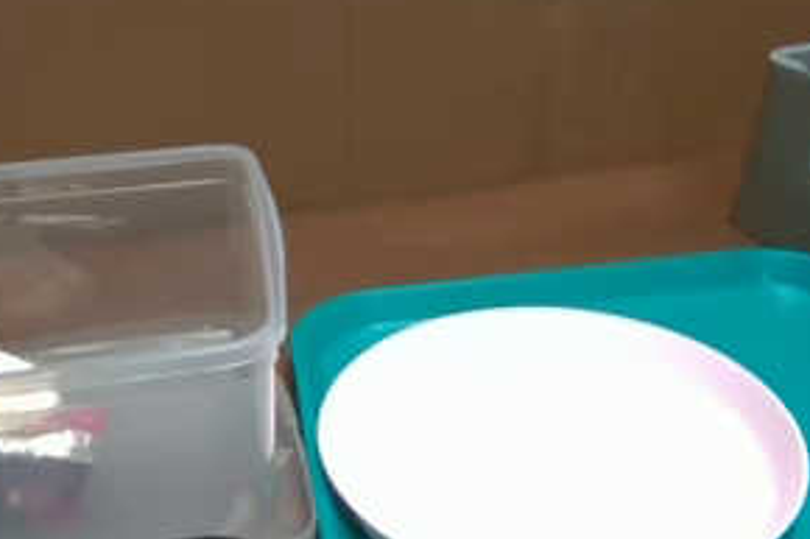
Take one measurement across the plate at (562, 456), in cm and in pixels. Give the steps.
Physical size ≈ 18.1 cm
Edges: (322, 460), (805, 460)
Size in the image = 805 − 322 = 483 px
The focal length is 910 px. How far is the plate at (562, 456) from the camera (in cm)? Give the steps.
Distance = focal length × physical size / size in the image = 910 × 18.1 / 483 = 34.1 cm
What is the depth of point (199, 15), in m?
0.556
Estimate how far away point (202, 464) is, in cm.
30.2
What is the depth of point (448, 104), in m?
0.618
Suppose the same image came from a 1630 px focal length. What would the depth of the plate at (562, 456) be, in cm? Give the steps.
Distance = focal length × physical size / size in the image = 1630 × 18.1 / 483 = 61.1 cm
